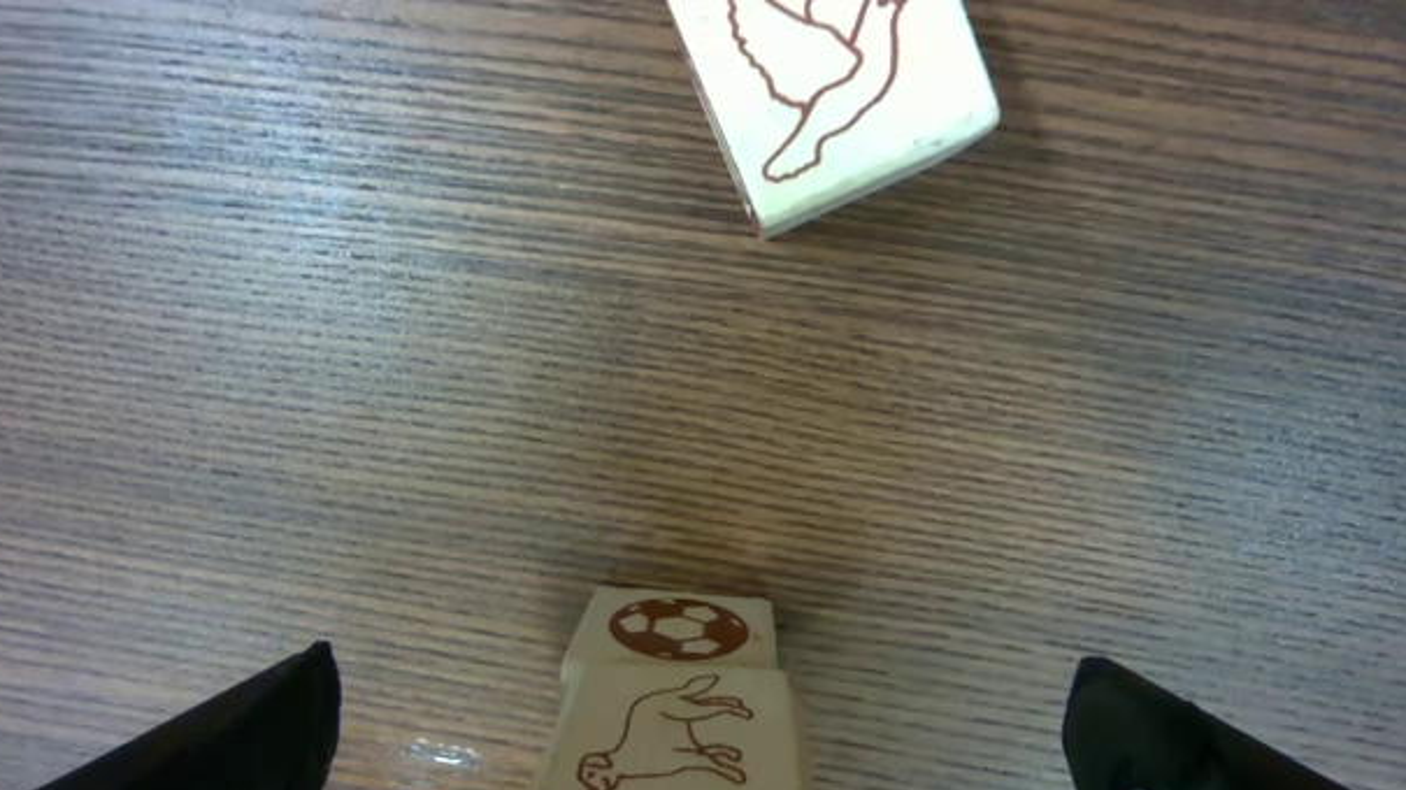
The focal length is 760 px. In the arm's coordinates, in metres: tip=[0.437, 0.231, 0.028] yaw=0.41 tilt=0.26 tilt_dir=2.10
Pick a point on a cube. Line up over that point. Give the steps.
Cube: at (844, 89)
Going straight down, the gripper lands at: (700, 692)
Gap right in the image ≈ 0.018 m
Gap up in the image ≈ 0.073 m
Image right, in the arm's axes = (cos(yaw), sin(yaw)) = (cos(0.41), sin(0.41)) = (0.917, 0.399)
Image up, in the arm's axes = (-sin(yaw), cos(yaw)) = (-0.399, 0.917)
Move = gap right × image right + gap up × image up = 0.018 × (0.917, 0.399) + 0.073 × (-0.399, 0.917) = (-0.013, 0.074) m
Target = tip + move = (0.437, 0.231) + (-0.013, 0.074) = (0.424, 0.305) m
Length of the move = √((-0.013)² + 0.074²) = 0.075 m
Lined up before the move (within 0.02 m)? 0.075 ≥ 0.02, so no
